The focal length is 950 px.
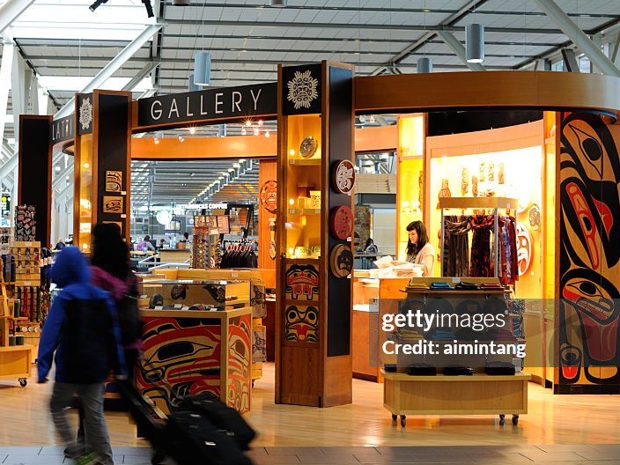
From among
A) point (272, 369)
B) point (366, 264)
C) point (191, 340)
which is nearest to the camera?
point (191, 340)

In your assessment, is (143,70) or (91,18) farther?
(143,70)

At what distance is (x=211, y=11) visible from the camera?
17.1 metres

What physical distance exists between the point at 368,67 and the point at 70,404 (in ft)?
60.5

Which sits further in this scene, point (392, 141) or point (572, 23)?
point (572, 23)

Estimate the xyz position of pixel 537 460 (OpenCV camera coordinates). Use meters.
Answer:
(1.46, 1.46, 6.15)

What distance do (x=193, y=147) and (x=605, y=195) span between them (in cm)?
792

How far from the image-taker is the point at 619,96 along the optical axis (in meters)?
8.95

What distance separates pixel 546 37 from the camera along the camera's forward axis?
1953cm

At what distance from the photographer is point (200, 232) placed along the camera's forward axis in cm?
1367

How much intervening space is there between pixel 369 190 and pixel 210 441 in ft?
63.3

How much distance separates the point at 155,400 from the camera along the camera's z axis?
7128 mm

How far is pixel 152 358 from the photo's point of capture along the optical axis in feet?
23.3

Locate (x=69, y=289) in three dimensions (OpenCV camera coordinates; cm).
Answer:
(-130, 31, 511)

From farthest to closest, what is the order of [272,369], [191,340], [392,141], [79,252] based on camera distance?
[392,141]
[272,369]
[191,340]
[79,252]

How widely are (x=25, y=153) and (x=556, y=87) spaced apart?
27.2 ft

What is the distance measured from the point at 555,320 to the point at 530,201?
5.13 feet

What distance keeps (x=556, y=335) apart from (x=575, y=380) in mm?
460

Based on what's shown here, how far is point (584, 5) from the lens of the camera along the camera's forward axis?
17331mm

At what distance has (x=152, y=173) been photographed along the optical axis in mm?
41403

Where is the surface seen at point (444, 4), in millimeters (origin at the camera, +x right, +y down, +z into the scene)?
(2366, -4015, 16877)

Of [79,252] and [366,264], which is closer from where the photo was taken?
[79,252]

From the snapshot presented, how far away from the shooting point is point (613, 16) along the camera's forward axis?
59.7 ft
